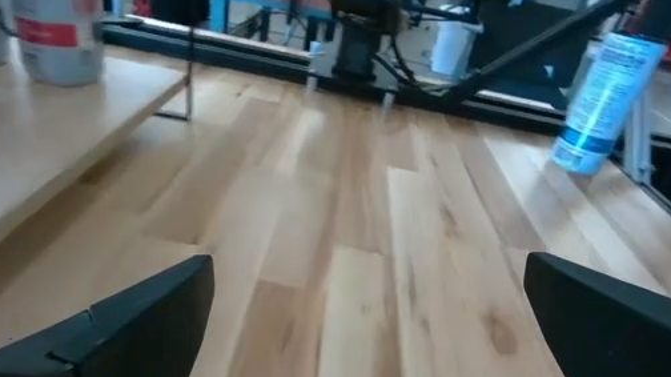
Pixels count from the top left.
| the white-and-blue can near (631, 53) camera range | 43.8 centimetres |
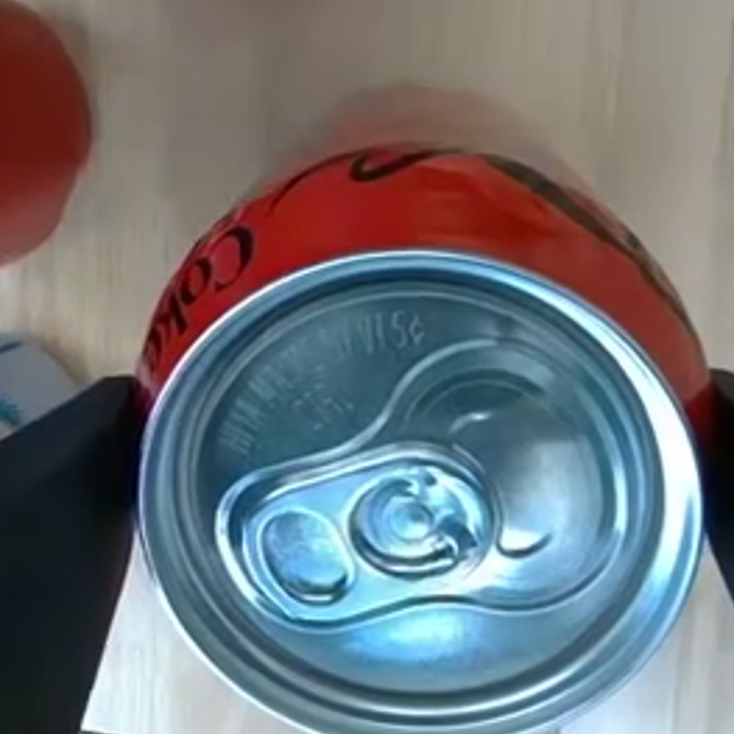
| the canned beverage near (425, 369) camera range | 8.3 centimetres |
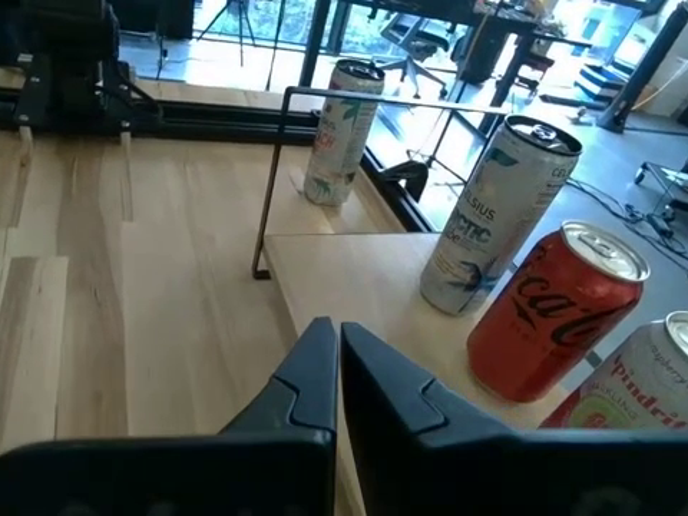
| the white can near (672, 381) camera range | 22.1 centimetres |
